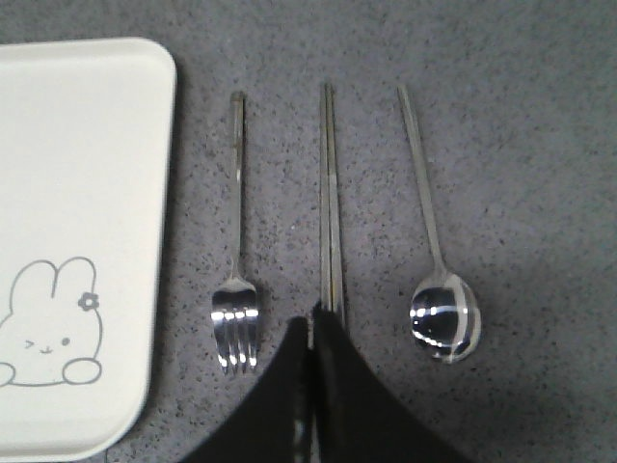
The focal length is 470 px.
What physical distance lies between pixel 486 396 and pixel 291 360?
0.626 feet

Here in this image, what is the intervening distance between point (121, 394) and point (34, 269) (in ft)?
0.30

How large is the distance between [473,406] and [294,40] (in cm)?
26.3

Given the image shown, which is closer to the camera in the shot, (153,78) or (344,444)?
(344,444)

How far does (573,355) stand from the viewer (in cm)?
25.0

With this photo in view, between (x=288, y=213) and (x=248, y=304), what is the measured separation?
2.52 inches

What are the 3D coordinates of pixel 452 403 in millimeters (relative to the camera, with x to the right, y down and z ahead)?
(75, 93, 243)

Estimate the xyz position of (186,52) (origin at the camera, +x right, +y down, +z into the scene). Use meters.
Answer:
(-0.085, -0.120, 0.341)

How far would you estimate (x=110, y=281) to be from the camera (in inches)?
10.76

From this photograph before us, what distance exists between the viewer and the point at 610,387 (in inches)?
9.59

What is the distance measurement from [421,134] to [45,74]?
261 millimetres

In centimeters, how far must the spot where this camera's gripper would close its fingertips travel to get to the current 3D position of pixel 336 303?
14.9

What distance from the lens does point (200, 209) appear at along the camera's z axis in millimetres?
291

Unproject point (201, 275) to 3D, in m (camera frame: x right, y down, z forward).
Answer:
(-0.060, 0.032, 0.275)

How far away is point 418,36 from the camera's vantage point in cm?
34.1

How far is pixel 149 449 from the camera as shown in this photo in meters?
0.24

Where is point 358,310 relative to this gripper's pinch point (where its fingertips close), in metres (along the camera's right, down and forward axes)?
(0.026, 0.018, 0.147)

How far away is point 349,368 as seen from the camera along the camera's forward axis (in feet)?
0.28

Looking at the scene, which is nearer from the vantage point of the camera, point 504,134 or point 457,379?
point 457,379

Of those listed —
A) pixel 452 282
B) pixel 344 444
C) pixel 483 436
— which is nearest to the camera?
pixel 344 444

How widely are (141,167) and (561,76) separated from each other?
0.28 meters

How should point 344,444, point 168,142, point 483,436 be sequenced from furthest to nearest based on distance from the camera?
point 168,142, point 483,436, point 344,444

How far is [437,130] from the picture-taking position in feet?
1.01

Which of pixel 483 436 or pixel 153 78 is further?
pixel 153 78

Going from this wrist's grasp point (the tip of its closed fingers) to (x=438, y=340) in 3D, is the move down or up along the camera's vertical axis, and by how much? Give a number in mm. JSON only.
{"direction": "down", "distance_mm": 32}

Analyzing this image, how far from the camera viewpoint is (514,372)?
0.813ft

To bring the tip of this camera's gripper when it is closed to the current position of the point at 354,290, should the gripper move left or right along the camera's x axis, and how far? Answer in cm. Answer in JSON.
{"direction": "right", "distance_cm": 2.5}
